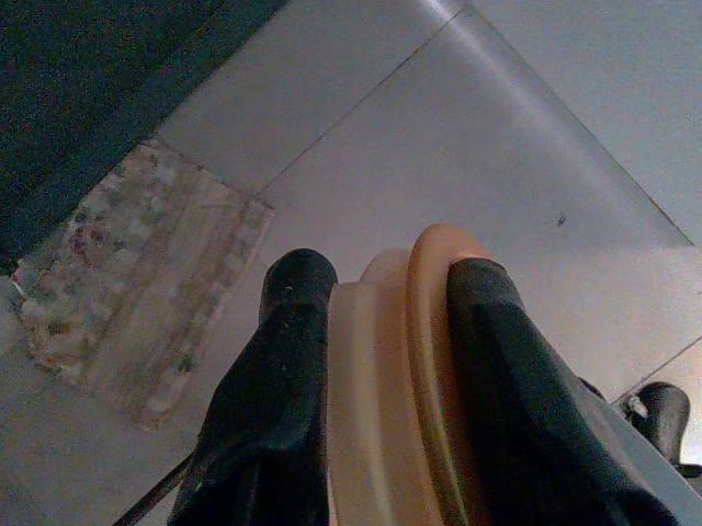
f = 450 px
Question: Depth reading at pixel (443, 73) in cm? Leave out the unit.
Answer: 67.9

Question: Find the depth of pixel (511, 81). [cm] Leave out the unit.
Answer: 66.5

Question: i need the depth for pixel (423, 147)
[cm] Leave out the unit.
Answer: 68.5

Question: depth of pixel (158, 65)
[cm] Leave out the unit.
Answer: 67.0

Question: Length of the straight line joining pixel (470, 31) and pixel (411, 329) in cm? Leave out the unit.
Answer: 72.1

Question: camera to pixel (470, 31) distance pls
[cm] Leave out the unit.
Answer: 67.6

